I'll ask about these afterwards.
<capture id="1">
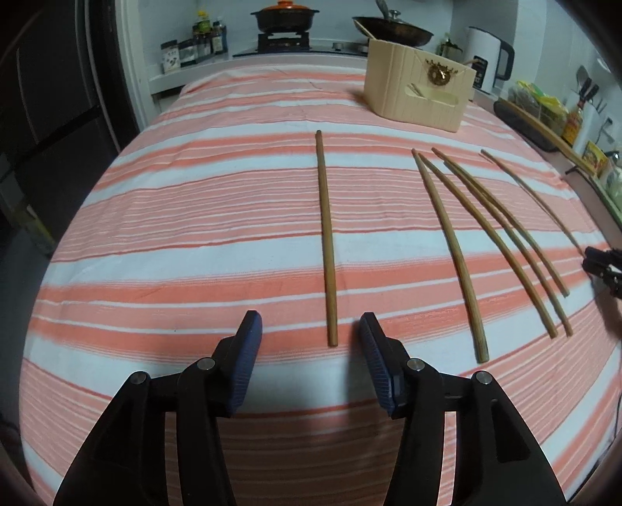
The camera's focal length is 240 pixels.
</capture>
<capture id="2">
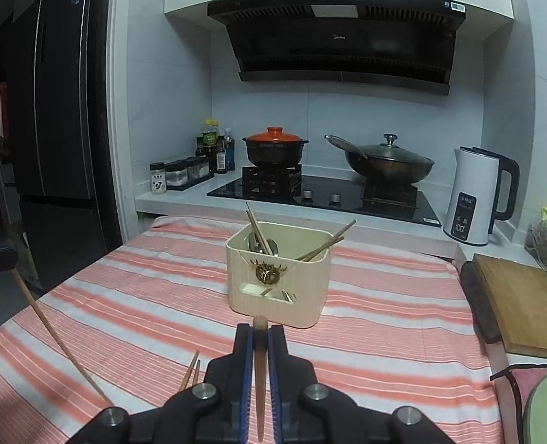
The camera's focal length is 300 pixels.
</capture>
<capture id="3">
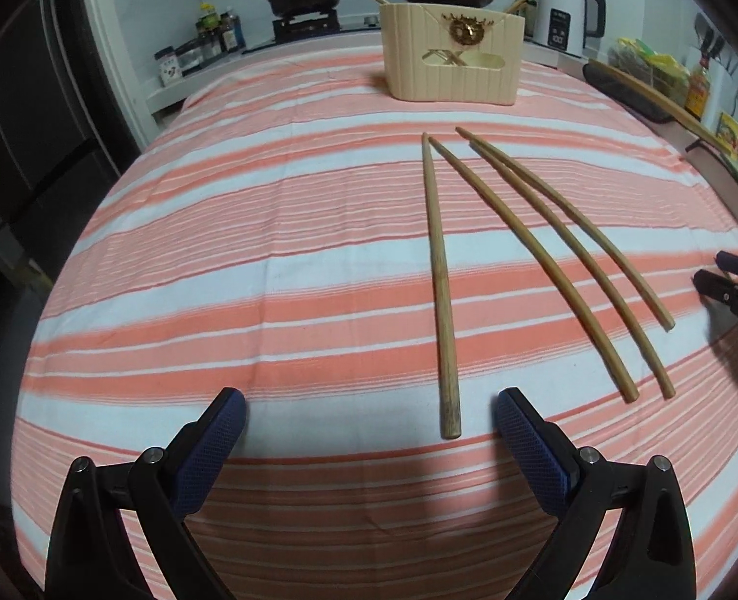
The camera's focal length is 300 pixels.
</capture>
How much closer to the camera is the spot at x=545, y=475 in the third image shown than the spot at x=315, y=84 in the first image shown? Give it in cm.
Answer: 34.3 centimetres
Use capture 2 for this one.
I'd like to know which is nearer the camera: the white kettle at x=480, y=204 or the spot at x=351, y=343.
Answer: the spot at x=351, y=343
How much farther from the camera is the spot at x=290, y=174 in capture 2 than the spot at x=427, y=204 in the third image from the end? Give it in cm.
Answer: 91.5 centimetres
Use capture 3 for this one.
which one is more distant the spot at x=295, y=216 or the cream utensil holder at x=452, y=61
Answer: the cream utensil holder at x=452, y=61
